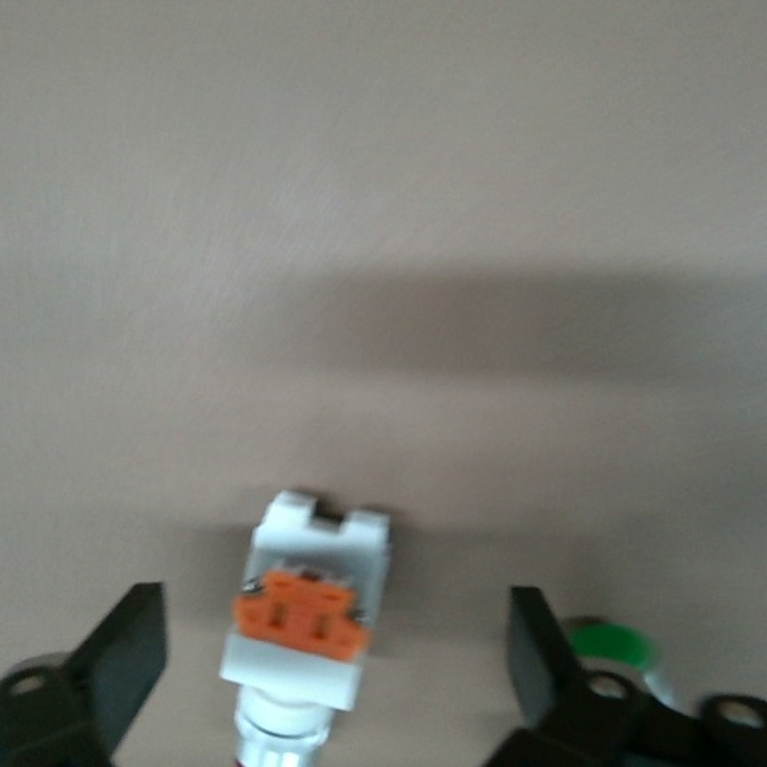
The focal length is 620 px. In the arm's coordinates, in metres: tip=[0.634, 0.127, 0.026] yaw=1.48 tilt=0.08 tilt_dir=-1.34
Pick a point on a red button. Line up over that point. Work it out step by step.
Red button: pixel (309, 617)
Going straight down, the gripper lands at: (337, 623)
Gap right in the image ≈ -0.007 m
Gap up in the image ≈ 0.002 m
Image right, in the arm's axes = (cos(yaw), sin(yaw)) = (cos(1.48), sin(1.48)) = (0.091, 0.996)
Image up, in the arm's axes = (-sin(yaw), cos(yaw)) = (-0.996, 0.091)
Move = gap right · image right + gap up · image up = -0.007 · (0.091, 0.996) + 0.002 · (-0.996, 0.091) = (-0.003, -0.007) m
New position = tip + move = (0.634, 0.127) + (-0.003, -0.007) = (0.631, 0.120) m
Distance to move = √((-0.003)² + (-0.007)²) = 0.008 m
Lined up before moving (within 0.02 m)? 0.008 < 0.02, so yes
